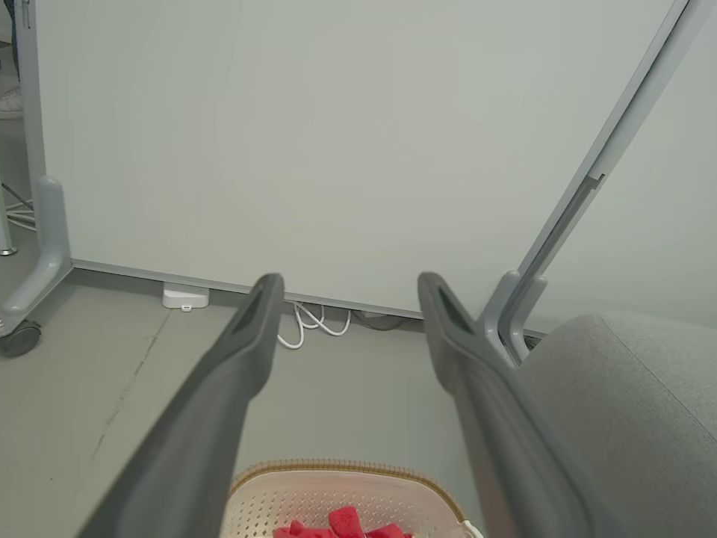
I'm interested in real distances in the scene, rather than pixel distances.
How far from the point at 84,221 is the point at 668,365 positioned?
0.962 meters

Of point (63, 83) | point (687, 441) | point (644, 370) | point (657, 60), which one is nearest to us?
point (687, 441)

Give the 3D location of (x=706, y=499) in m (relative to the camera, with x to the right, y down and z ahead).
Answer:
(0.361, 0.240, 0.356)

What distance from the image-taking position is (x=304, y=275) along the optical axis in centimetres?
78.5

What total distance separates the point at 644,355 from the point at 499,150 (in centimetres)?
41.2

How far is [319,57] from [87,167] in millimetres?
437

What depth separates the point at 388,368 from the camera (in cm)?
81.0

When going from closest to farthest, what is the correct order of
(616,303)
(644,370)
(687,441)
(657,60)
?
(687,441) → (644,370) → (657,60) → (616,303)

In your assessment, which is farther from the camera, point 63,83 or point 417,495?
point 63,83

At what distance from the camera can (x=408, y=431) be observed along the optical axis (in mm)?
689

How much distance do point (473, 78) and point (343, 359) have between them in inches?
23.59

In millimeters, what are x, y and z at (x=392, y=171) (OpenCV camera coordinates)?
(65, -183, 677)

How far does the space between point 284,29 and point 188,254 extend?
445 mm

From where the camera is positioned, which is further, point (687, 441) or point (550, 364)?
point (550, 364)

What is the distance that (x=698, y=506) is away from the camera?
359 mm

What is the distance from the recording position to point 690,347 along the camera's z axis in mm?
505

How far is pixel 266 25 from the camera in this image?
0.528m

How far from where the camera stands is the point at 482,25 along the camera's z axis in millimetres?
558

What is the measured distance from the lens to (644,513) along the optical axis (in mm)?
404

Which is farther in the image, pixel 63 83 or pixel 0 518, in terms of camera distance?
pixel 63 83

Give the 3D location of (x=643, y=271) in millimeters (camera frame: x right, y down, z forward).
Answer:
(719, 7, 894)

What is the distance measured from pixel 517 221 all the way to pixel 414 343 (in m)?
0.375

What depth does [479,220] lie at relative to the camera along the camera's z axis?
76.0 cm
